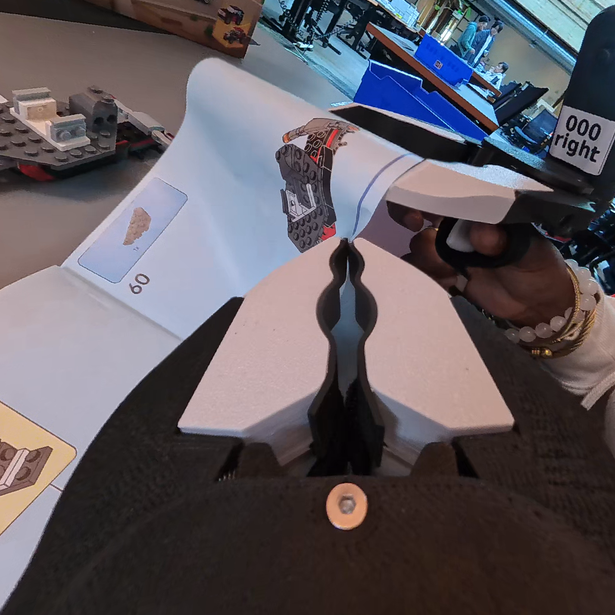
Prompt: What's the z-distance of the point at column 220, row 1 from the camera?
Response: roughly 395 millimeters

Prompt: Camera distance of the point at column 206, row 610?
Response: roughly 47 millimeters

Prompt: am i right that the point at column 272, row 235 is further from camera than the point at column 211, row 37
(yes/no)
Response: no

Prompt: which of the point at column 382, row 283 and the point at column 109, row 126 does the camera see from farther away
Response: the point at column 109, row 126

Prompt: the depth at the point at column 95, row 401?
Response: roughly 150 millimeters

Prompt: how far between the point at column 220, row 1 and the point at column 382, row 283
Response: roughly 488 millimeters

